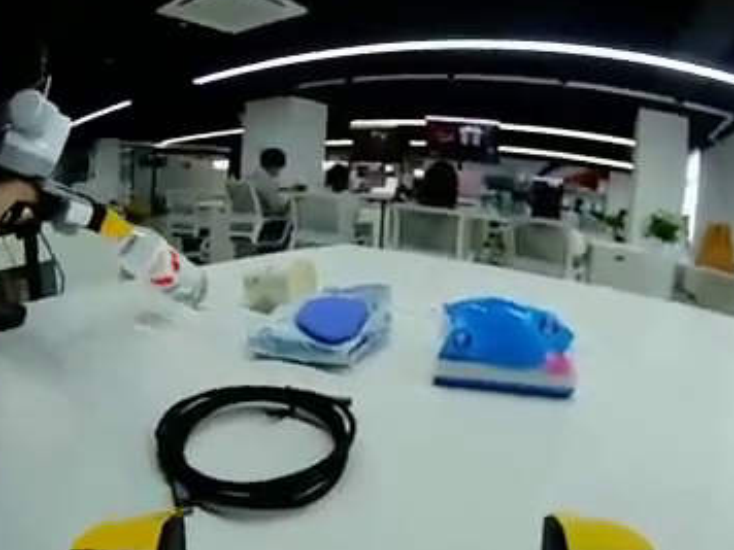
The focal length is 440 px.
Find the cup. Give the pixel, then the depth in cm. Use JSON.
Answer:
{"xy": [153, 260], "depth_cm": 46.7}

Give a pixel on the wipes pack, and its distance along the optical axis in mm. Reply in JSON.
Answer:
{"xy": [326, 326], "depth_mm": 481}

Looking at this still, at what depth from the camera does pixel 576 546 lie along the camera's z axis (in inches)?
3.02

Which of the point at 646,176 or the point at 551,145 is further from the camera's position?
the point at 551,145

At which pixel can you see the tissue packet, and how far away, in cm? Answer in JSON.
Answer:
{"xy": [506, 340], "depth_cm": 38.5}

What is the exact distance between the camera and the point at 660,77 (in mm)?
3997

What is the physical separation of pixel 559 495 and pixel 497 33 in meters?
4.940

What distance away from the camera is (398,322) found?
571mm

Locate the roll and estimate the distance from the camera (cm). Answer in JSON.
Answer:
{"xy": [281, 283], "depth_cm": 55.4}

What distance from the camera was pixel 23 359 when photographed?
352 millimetres

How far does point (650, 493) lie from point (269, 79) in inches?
251.23

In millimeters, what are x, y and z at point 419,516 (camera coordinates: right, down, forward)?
(30, 129, 209)

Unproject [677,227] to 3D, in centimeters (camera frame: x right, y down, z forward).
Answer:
(319.4, -59.0, 368.5)

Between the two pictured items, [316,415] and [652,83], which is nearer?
[316,415]

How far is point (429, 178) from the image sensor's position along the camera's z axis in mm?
3195

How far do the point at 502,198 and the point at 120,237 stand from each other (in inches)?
143.63

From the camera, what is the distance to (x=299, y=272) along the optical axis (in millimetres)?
605

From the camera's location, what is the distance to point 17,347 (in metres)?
0.381

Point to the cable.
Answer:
[256,445]

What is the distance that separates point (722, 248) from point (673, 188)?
191.2cm

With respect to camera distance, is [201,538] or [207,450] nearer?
[201,538]

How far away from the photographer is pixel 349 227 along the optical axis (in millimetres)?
3757
